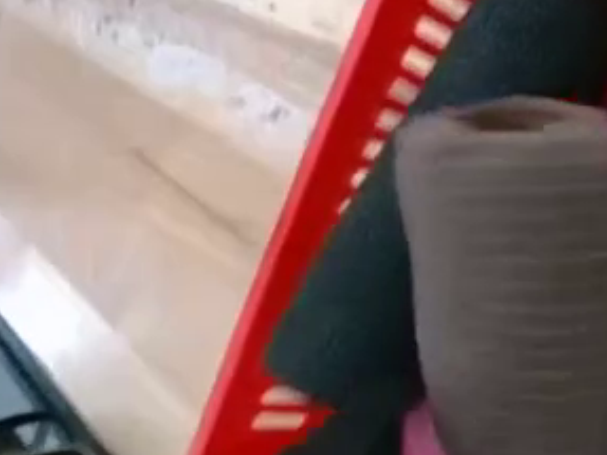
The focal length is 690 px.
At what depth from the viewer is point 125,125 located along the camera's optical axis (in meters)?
0.33

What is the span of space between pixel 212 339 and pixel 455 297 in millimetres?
192

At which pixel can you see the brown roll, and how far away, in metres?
(521, 305), 0.077 metres

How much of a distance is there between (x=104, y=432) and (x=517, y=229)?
0.27m

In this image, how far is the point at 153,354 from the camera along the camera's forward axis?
28.7 cm

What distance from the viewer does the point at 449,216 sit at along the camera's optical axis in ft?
0.26

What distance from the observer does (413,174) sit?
8.1cm

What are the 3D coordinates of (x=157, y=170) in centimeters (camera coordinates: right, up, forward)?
(-5.8, 2.3, 30.4)

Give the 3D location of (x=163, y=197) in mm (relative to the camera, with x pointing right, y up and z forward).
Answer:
(-55, 11, 298)

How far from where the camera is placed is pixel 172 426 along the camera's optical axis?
10.67 inches

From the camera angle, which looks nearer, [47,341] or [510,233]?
[510,233]

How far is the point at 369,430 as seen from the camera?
0.08 metres

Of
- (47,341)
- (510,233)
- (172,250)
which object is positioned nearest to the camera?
(510,233)

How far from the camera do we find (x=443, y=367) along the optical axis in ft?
0.27

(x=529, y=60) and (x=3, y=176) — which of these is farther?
(x=3, y=176)

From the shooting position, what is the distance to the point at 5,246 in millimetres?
394

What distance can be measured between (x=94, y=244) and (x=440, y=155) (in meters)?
0.28

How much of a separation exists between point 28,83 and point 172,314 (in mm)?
185
